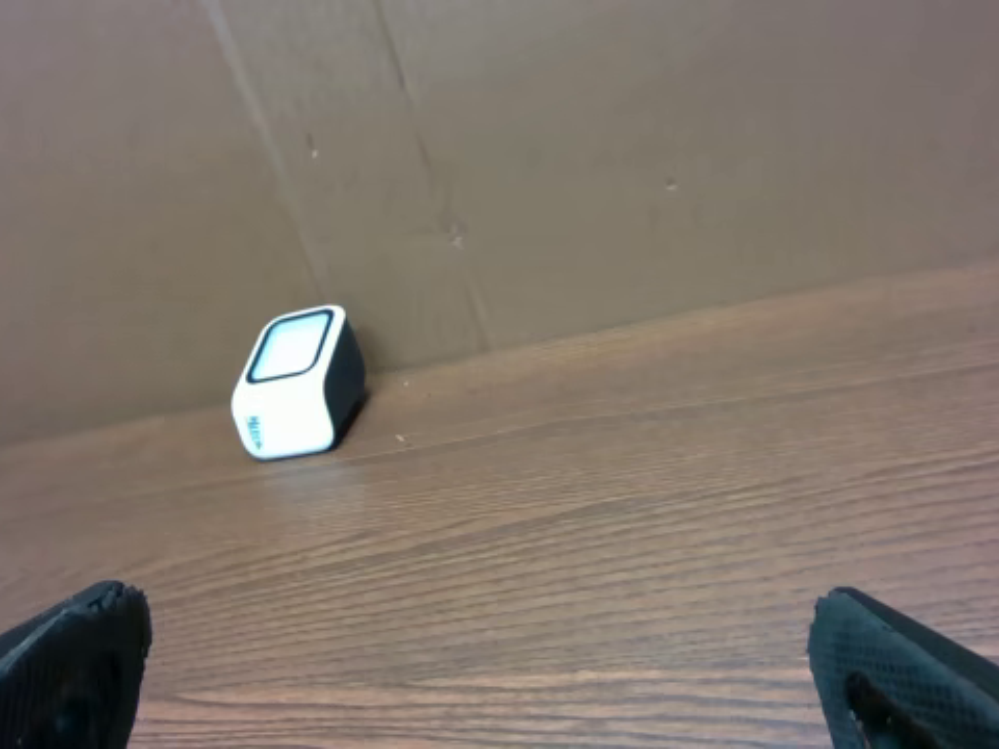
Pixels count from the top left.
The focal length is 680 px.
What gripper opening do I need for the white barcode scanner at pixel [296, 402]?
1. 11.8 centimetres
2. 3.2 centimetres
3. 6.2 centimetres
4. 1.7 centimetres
1
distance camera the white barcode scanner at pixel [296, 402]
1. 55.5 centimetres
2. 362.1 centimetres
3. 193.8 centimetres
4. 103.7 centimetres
1
